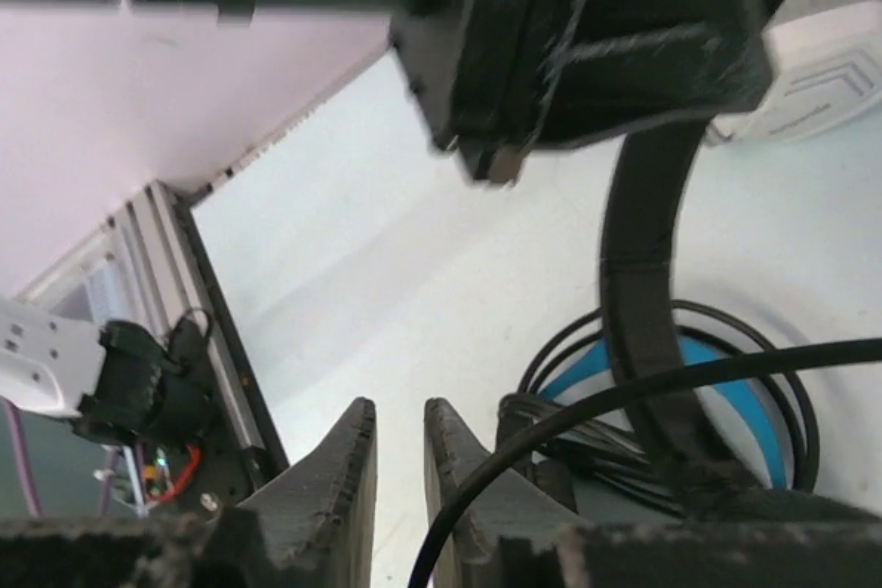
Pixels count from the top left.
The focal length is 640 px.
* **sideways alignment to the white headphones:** Right by 26 cm
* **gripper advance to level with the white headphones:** 27 cm
